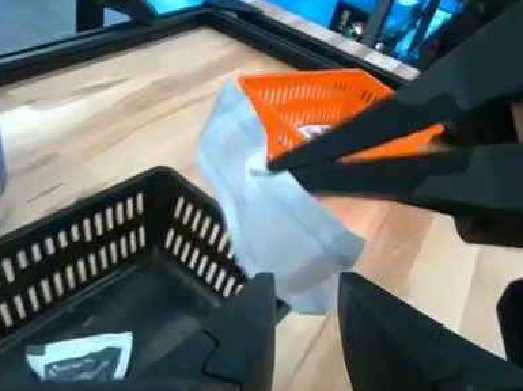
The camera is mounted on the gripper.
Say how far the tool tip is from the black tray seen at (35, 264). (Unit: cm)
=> About 16.0cm straight-line.
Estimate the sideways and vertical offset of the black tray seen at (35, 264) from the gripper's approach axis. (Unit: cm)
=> You'd move 12.3cm to the left and 3.8cm down.
